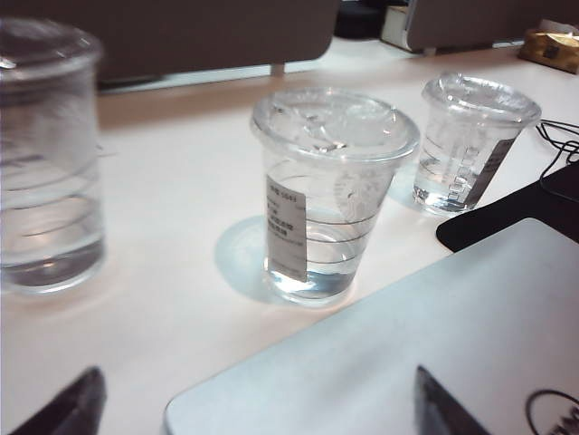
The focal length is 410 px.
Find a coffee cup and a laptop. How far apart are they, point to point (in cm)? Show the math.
Coffee cup: pixel (331, 195), depth ≈ 21.6 cm
Laptop: pixel (434, 344), depth ≈ 23.8 cm
Gap across the image ≈ 10.5 cm
Depth gap = 23.8 - 21.6 = 2.2 cm
Distance = √(gap across the image² + depth gap²) = √(10.5² + 2.2²) = 10.7 cm
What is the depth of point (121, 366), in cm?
22.9
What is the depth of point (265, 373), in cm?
21.0
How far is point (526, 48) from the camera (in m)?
0.97
